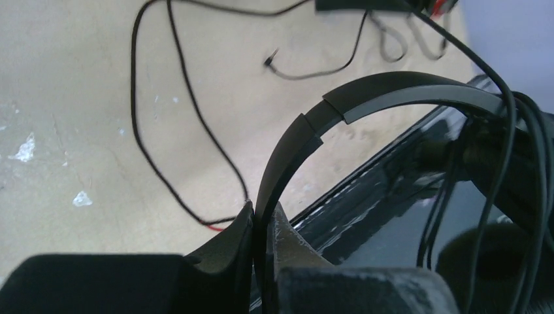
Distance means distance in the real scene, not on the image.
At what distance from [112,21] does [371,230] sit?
1.621 ft

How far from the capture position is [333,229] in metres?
0.473

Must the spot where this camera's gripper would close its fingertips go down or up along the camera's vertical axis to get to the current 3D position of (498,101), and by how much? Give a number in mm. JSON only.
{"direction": "up", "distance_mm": 45}

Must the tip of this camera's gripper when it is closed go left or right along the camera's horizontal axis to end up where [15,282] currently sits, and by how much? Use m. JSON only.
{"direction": "left", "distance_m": 0.024}

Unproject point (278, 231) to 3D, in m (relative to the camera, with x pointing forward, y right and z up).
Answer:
(0.102, -0.001, -0.026)

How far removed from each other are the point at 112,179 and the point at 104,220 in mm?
48

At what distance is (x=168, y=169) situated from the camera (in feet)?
1.138

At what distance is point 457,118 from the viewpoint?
24.11 inches

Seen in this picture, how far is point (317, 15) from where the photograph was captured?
1.419 ft

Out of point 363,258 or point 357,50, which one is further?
point 363,258

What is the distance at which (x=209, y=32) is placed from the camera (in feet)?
1.173

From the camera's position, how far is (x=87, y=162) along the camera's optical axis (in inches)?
12.06

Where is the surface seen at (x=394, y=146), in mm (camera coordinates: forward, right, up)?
(531, 214, 26)

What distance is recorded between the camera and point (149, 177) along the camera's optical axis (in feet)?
1.106

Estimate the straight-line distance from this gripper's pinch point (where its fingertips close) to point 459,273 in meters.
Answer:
0.113

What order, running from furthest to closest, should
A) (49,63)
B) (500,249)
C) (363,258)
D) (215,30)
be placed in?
(363,258)
(215,30)
(49,63)
(500,249)

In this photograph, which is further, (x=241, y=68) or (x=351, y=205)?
(x=351, y=205)

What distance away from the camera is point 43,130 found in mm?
286

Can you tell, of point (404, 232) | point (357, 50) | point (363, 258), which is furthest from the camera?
point (404, 232)

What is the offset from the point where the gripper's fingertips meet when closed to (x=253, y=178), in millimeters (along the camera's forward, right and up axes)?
(254, -32, -2)

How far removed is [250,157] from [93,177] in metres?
0.189

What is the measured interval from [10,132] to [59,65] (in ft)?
0.266

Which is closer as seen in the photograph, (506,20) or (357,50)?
(357,50)

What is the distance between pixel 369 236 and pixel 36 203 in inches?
18.85

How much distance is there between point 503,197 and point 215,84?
0.327 meters

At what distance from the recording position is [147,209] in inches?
13.34

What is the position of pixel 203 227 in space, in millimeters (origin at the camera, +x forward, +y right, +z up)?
(373, -104, -90)
